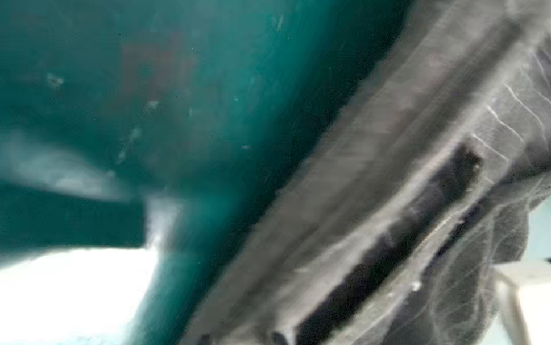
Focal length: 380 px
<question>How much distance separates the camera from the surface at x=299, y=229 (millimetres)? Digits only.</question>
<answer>104</answer>
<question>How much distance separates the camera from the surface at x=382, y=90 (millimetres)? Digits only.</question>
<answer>102</answer>
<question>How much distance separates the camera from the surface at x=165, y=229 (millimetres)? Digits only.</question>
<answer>100</answer>
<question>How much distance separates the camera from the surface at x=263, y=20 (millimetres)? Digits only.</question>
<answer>91</answer>
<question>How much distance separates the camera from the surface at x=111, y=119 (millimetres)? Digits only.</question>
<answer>78</answer>
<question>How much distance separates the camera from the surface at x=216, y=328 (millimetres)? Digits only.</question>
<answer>106</answer>
